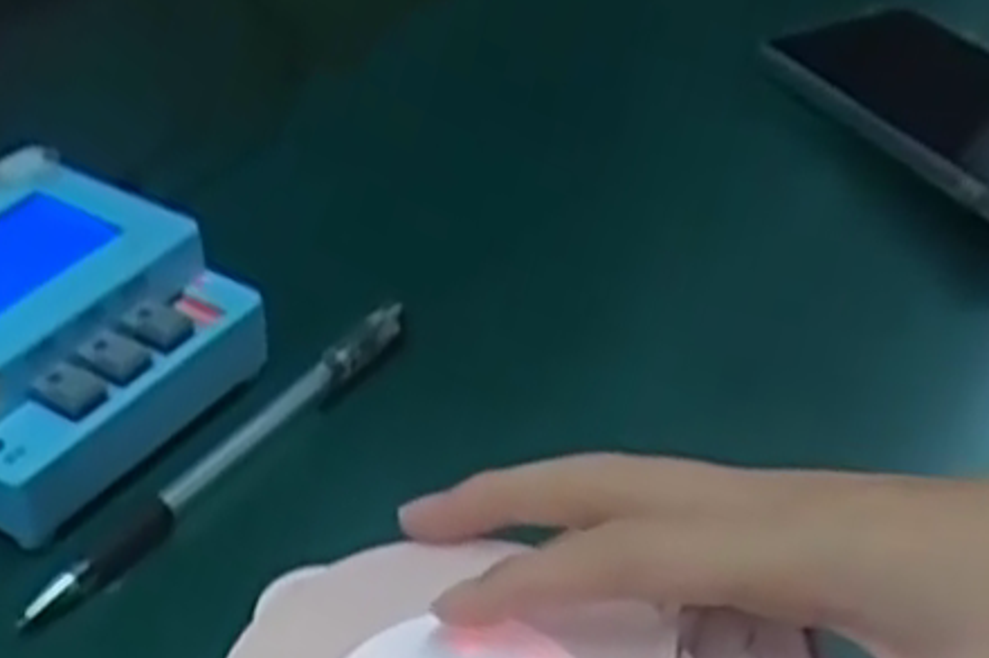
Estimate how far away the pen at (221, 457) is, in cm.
42.4
